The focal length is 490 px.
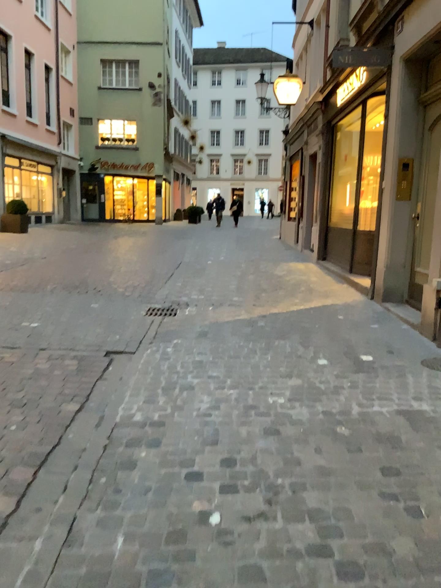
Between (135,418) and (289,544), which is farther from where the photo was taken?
(135,418)

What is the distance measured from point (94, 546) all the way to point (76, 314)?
10.0 feet

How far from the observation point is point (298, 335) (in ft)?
14.4

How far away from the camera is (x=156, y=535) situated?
71.9 inches

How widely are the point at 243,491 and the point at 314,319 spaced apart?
2.86 metres

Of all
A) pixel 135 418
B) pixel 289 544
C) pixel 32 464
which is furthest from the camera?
pixel 135 418

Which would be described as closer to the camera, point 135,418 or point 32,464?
point 32,464

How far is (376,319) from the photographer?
15.7ft

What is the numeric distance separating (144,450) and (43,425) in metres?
0.63

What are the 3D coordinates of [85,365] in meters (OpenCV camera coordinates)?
(-0.98, 0.56, 3.56)

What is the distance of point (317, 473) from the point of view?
7.36 ft

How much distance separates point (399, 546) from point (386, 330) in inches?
114

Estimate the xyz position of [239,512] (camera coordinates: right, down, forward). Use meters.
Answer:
(0.08, 0.90, 1.97)

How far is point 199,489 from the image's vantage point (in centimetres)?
212

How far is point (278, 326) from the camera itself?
4.59 m

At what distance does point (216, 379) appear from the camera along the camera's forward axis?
339cm

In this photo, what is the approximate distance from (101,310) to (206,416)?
229 centimetres

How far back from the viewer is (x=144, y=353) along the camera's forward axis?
12.6ft

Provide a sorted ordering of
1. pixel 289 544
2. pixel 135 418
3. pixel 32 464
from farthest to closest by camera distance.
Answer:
1. pixel 135 418
2. pixel 32 464
3. pixel 289 544

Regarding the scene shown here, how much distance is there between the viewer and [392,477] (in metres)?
2.21

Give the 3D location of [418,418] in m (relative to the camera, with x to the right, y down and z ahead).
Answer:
(1.13, 0.74, 2.80)

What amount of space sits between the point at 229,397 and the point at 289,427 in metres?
0.51

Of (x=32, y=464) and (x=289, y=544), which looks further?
(x=32, y=464)
